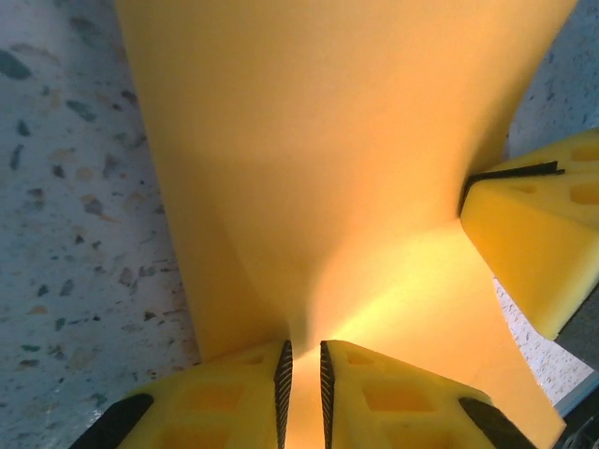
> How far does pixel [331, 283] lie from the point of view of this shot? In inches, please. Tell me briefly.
The camera is separated from pixel [331, 283] by 3.5 inches.
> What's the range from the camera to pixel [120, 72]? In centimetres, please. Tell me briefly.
The distance between the lens and pixel [120, 72] is 5.2 centimetres.
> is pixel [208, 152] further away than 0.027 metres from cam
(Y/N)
Y
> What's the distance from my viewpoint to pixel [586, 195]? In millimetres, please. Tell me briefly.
The camera is separated from pixel [586, 195] by 83 millimetres.
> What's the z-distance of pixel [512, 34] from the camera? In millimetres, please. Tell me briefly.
The distance from the camera to pixel [512, 34] is 88 millimetres.
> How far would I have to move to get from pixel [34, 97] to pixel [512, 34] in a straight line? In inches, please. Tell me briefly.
The Euclidean distance from pixel [34, 97] to pixel [512, 34] measures 4.0 inches.
